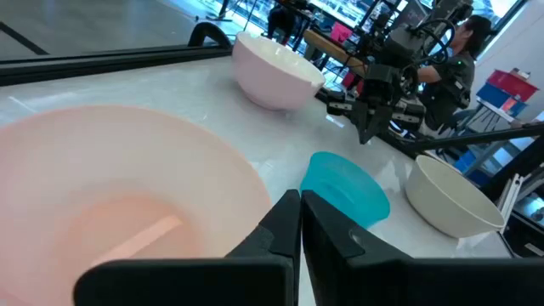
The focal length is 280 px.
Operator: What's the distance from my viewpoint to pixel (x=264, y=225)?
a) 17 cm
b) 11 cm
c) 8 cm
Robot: c
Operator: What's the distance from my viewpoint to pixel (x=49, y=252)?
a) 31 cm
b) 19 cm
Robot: b
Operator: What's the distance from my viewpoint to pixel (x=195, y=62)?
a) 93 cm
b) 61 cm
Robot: b
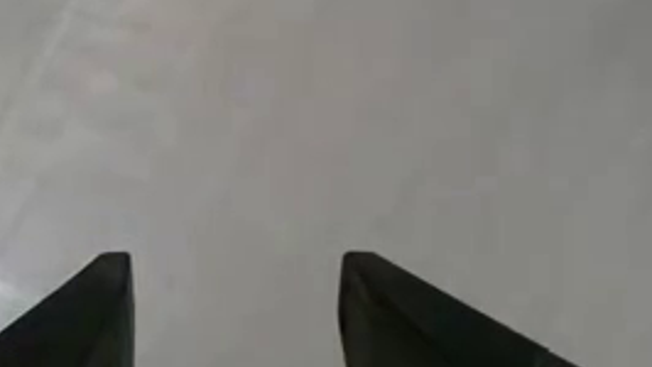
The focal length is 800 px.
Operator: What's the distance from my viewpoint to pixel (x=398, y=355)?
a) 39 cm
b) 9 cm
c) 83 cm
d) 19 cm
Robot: b
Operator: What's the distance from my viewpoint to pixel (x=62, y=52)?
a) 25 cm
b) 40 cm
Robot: a
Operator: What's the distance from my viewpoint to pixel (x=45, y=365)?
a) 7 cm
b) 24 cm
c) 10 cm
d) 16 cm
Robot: a
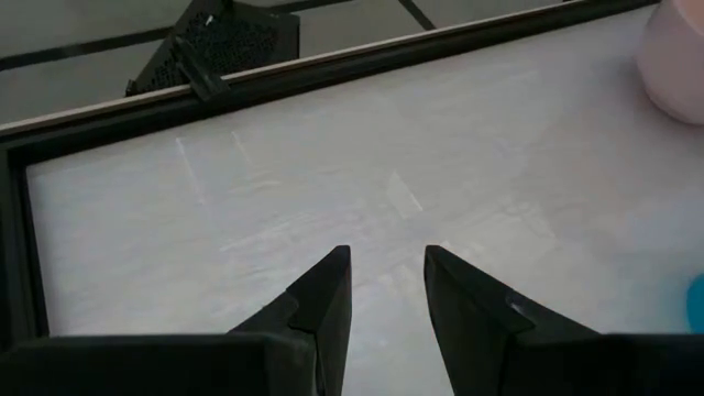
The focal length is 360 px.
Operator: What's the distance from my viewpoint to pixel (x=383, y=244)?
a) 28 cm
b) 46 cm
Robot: a
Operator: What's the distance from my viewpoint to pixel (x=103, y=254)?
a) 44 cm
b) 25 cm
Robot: b
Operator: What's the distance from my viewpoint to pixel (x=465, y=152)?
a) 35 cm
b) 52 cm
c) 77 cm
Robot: a
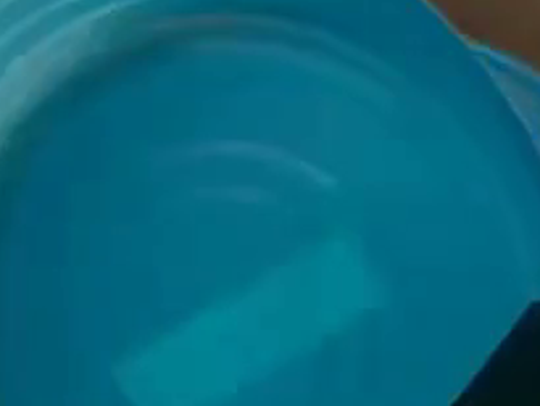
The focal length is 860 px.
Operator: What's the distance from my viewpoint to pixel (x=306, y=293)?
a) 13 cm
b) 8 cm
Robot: a
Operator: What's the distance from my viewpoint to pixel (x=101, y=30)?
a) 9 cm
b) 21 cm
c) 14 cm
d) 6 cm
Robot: c
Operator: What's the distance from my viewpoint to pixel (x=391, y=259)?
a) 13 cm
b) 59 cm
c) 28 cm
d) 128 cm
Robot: a
